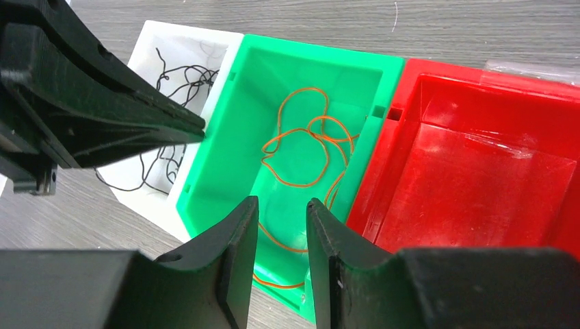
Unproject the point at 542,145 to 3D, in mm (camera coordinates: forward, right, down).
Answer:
(188, 165, -15)

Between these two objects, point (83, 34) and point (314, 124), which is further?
point (314, 124)

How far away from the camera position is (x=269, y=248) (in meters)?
0.26

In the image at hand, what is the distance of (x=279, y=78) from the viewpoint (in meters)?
0.26

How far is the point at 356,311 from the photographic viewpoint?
0.180 ft

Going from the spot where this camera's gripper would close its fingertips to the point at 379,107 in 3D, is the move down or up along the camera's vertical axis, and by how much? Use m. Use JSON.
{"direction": "up", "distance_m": 0.054}

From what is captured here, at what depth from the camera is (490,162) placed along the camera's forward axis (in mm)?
208

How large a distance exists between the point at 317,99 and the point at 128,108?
0.16 meters

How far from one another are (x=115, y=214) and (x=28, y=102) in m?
0.28

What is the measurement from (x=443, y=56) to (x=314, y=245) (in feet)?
0.70

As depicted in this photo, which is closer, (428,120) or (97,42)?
(97,42)

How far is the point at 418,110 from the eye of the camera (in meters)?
0.20

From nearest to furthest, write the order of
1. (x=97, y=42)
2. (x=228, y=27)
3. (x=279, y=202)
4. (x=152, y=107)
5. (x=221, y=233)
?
(x=221, y=233) → (x=97, y=42) → (x=152, y=107) → (x=279, y=202) → (x=228, y=27)

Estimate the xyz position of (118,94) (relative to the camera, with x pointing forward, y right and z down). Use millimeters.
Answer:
(152, -87, -38)

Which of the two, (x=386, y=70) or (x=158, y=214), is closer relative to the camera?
(x=386, y=70)

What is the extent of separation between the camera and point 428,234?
21.6 cm

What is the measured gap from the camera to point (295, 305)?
0.21 m

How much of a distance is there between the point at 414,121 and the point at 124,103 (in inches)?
7.14

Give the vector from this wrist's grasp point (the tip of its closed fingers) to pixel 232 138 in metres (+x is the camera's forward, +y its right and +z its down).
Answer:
(0.081, -0.039, -0.041)

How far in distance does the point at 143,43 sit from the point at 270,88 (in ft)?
0.43

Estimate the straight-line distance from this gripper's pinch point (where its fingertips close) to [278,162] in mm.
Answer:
130

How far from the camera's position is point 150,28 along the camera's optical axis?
272mm

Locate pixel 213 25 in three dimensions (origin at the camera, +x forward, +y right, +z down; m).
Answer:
(0.351, -0.088, -0.170)

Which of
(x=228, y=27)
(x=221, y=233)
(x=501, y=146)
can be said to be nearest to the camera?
(x=221, y=233)

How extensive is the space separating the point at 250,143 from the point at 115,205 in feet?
0.72

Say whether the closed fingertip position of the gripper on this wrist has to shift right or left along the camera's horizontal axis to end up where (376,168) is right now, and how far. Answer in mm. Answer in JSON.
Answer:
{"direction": "right", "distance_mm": 54}

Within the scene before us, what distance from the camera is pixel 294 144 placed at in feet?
0.90
